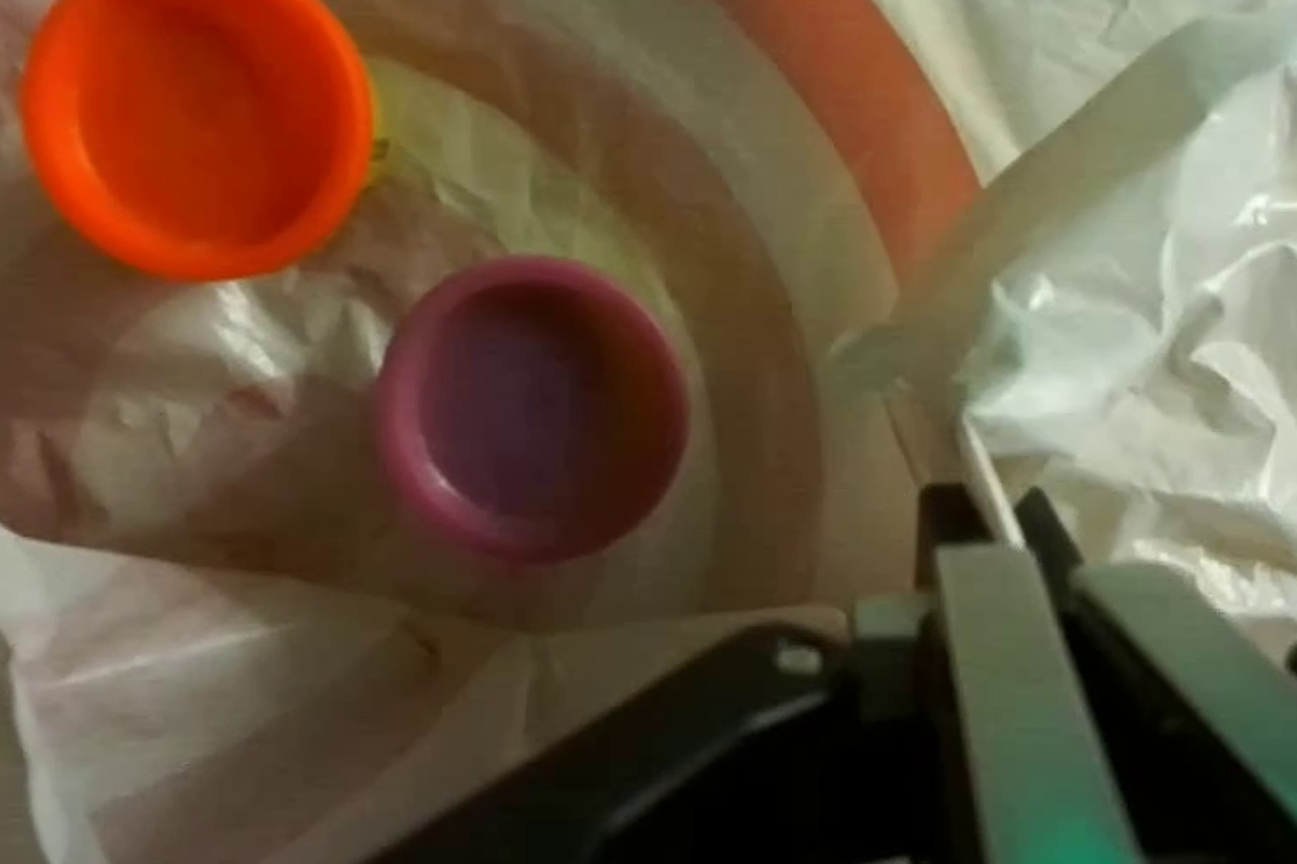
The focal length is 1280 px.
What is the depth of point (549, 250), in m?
0.258
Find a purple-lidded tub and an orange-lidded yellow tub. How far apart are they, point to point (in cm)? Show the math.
Purple-lidded tub: at (532, 411), depth: about 21.7 cm
Orange-lidded yellow tub: at (198, 116), depth: about 20.3 cm
Offset across the image: about 6.9 cm
Depth offset = 21.7 - 20.3 = 1.4 cm
Distance = sqrt(offset across the image^2 + depth offset^2) = sqrt(6.9^2 + 1.4^2) = 7.0 cm
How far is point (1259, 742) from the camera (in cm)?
10.1
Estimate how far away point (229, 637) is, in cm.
22.6
